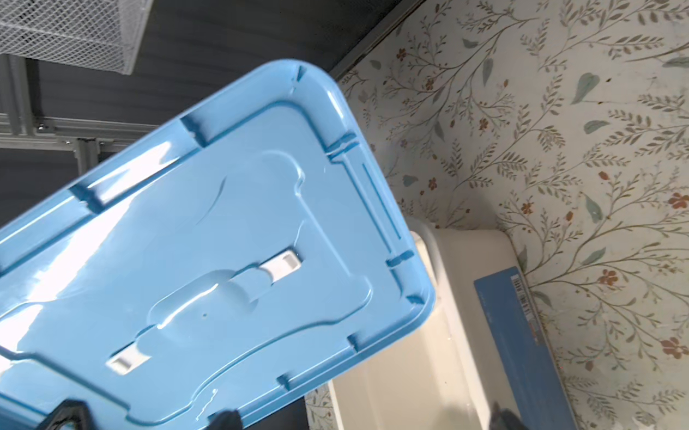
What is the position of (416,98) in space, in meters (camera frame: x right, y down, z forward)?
(0.109, -0.162, 0.543)

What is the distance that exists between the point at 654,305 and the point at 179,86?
0.772m

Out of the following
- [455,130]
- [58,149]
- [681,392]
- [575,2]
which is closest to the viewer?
[681,392]

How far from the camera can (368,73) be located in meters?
0.624

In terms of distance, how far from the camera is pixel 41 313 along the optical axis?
10.11 inches

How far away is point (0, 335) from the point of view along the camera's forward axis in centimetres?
25.9

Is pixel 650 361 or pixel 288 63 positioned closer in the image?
pixel 288 63

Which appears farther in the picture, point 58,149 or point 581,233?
point 58,149

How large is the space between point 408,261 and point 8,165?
2.537 ft

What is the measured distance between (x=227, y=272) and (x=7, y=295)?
132 millimetres

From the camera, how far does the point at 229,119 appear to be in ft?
0.732

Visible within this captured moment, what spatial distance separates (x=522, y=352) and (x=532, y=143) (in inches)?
8.52

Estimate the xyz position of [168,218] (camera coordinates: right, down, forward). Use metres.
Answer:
(-0.111, 0.002, 0.242)

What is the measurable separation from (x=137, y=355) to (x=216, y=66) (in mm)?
516

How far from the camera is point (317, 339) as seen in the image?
0.320m

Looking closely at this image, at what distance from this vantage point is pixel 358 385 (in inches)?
18.73

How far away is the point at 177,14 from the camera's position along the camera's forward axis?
533mm

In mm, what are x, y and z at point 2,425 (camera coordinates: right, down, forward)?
(-258, 151, 292)

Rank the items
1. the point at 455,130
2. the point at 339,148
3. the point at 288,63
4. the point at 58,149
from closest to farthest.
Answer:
the point at 288,63 → the point at 339,148 → the point at 455,130 → the point at 58,149

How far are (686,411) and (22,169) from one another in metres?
1.005

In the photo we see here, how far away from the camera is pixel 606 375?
14.20 inches

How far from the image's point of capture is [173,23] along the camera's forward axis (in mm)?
547
